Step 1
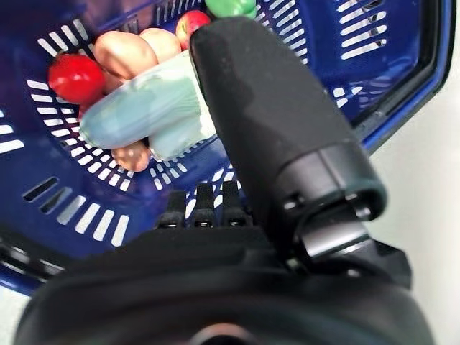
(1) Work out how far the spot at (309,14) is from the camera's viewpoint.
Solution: Roughly 29.9 centimetres.
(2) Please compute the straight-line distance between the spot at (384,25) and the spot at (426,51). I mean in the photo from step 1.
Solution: Just about 5.3 centimetres.
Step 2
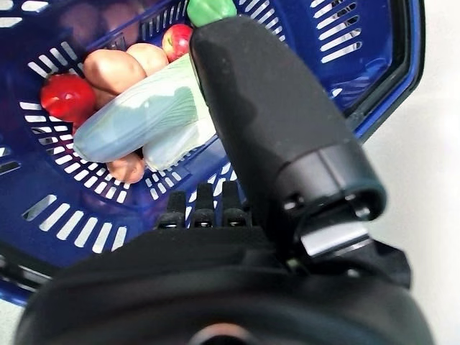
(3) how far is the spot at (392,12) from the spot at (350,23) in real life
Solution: Just about 4.6 centimetres.
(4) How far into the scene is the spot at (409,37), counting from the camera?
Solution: The camera is 21.7 centimetres from the spot at (409,37).
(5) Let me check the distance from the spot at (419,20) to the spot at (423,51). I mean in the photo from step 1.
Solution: Roughly 3.0 centimetres in a straight line.
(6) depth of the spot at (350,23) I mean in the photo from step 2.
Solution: I'd estimate 26.2 centimetres.
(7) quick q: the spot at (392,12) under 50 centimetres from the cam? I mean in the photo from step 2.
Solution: Yes
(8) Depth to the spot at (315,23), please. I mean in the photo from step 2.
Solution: About 29.5 centimetres.
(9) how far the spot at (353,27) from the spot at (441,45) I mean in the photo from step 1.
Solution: Around 9.5 centimetres, point to point.
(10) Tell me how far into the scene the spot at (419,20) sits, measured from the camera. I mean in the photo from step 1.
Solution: Around 20.9 centimetres.
